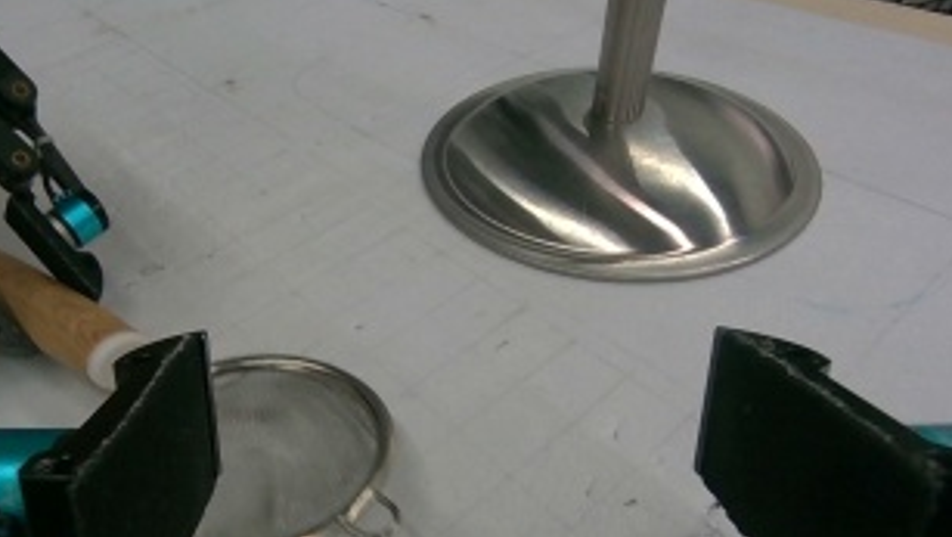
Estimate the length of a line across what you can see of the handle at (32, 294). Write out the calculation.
Actual span ≈ 1.7 cm
Endpoints: (16, 322), (45, 274)
Span in the image = sqrt((45 - 16)^2 + (322 - 274)^2) = 56 px
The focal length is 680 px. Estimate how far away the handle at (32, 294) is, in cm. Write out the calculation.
Depth = focal length * actual span / span in the image = 680 * 1.7 / 56 = 20.6 cm
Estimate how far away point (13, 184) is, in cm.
20.6
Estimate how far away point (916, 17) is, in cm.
32.5
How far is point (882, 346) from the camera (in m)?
0.186
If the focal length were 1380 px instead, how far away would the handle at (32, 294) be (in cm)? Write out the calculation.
Depth = focal length * actual span / span in the image = 1380 * 1.7 / 56 = 41.9 cm
